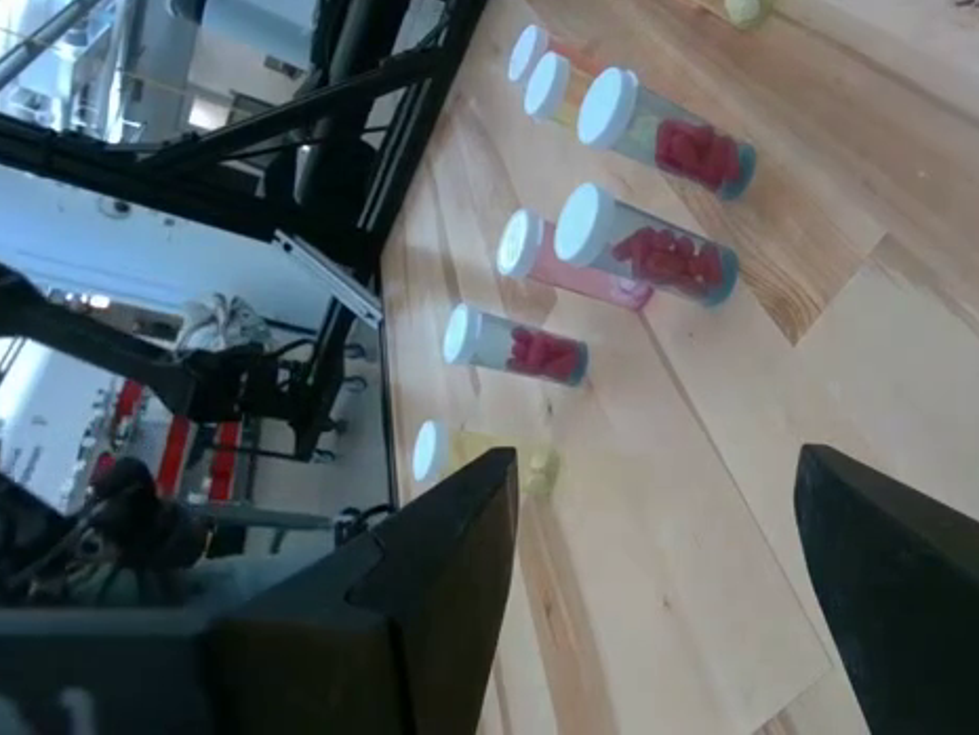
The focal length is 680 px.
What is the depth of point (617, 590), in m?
0.260
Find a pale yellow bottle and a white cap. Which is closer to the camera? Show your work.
Pale yellow bottle: pixel (449, 449), depth ≈ 29.3 cm
White cap: pixel (613, 93), depth ≈ 22.2 cm
Compare the depths: 22.2 < 29.3
Closer to the camera: white cap
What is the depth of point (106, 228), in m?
4.218
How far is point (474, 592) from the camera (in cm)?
8.1
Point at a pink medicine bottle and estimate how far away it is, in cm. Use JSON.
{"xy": [529, 262], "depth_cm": 25.8}
